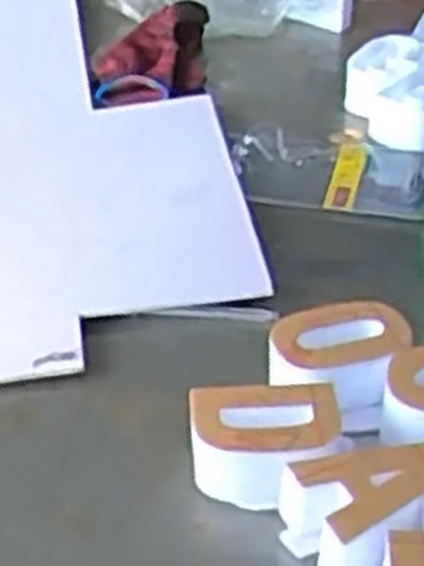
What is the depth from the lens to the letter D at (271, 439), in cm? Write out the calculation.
Edge pixels: (190, 444), (342, 444)
Physical size across the line of sight ≈ 8.8 cm
Size in the image = 342 - 190 = 152 px
Focal length ≈ 1040 px
Distance = focal length * physical size / size in the image = 1040 * 8.8 / 152 = 60.2 cm
